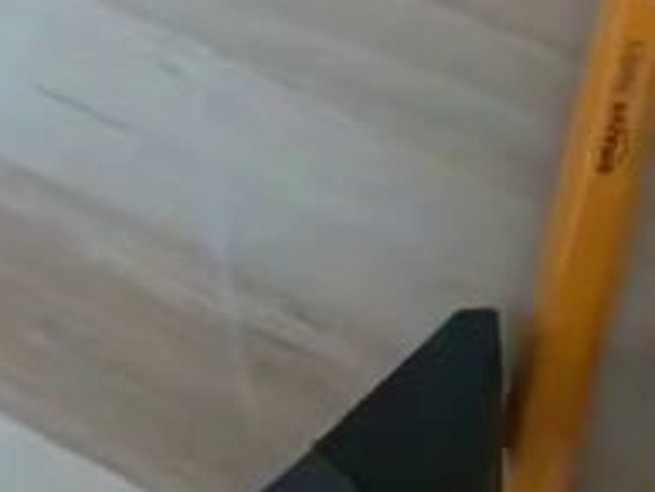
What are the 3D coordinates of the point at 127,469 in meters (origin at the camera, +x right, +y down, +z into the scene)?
(-0.020, 0.023, 0.121)

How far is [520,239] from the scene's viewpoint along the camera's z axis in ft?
0.347

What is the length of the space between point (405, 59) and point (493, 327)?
0.028m

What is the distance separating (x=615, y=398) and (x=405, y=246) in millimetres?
25

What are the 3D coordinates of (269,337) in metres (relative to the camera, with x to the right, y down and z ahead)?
(-0.005, 0.009, 0.115)

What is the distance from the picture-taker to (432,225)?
4.27 inches

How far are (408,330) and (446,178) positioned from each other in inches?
0.62

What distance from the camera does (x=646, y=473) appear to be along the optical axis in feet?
0.344

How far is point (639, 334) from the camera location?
10.3 centimetres

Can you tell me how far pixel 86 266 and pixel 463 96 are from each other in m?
0.044

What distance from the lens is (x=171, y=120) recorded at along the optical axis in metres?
0.116

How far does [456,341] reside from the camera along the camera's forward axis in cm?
9.8

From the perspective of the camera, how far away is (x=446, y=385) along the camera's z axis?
0.088 meters

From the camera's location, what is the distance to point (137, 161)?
11.7cm

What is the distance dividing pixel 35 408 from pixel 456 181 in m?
0.052

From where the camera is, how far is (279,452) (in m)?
0.116

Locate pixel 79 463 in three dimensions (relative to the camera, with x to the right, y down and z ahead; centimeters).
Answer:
(-2.6, 2.3, 12.3)

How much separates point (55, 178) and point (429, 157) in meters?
0.040
